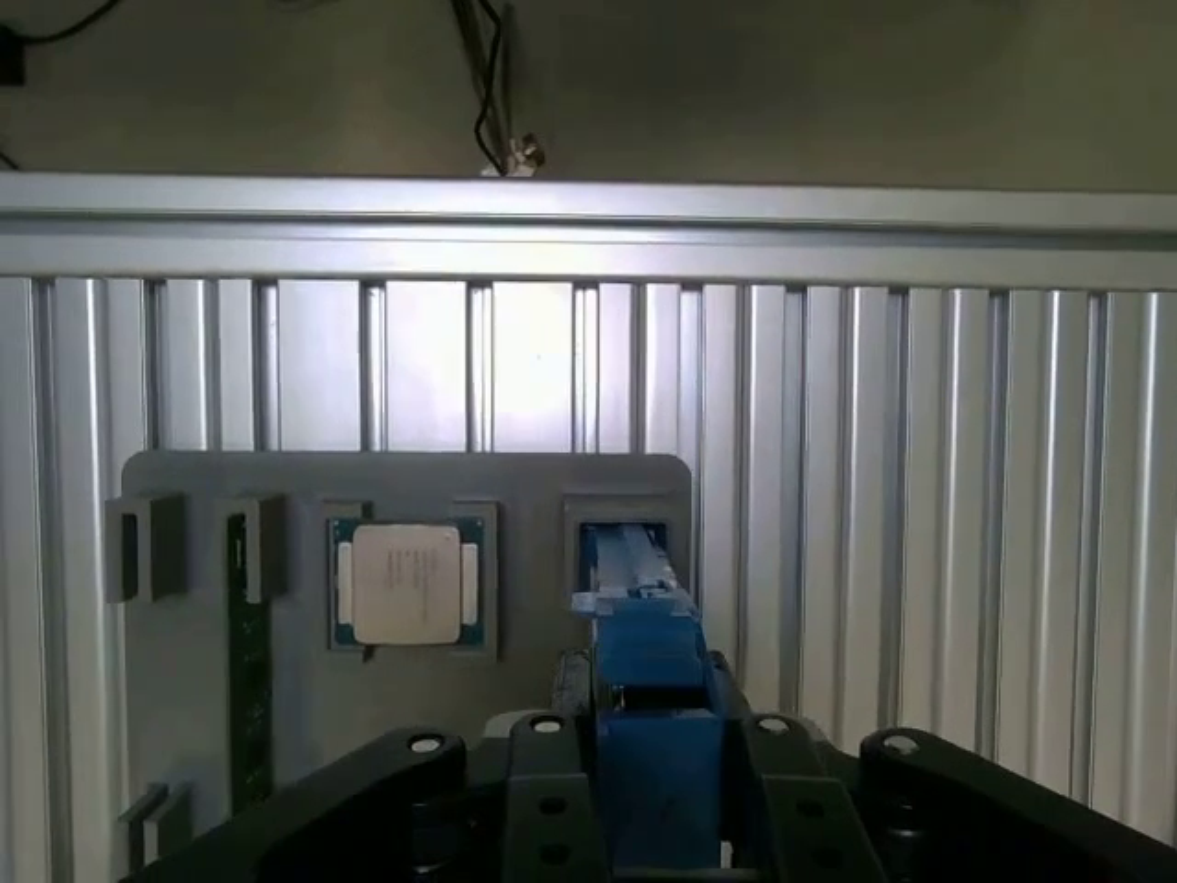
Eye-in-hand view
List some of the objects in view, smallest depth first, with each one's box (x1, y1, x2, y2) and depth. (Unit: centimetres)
- green RAM module: [226, 515, 274, 815], 24.7 cm
- gray plastic tray: [107, 451, 691, 833], 24.7 cm

